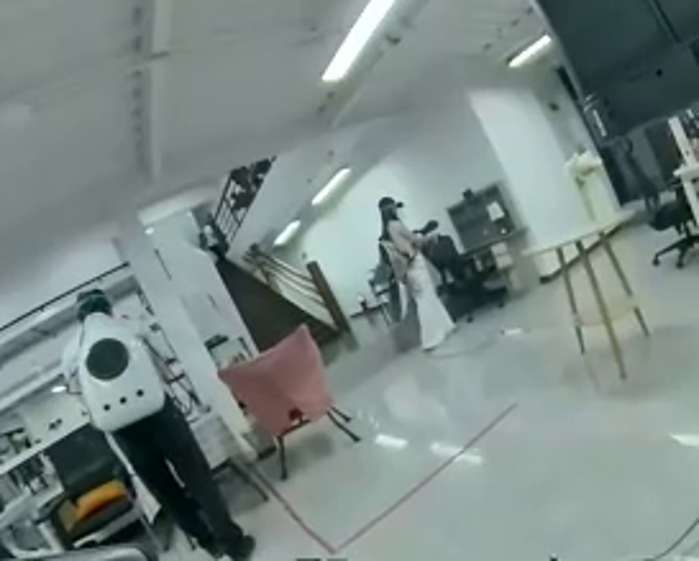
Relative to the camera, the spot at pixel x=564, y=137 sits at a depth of 493 centimeters.
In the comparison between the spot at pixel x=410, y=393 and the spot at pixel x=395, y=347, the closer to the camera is the spot at pixel x=410, y=393.
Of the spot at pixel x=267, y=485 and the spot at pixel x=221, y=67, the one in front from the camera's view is the spot at pixel x=267, y=485.
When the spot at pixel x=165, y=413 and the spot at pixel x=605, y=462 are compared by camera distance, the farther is the spot at pixel x=165, y=413.
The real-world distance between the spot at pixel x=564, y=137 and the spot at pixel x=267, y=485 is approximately 547 centimeters.
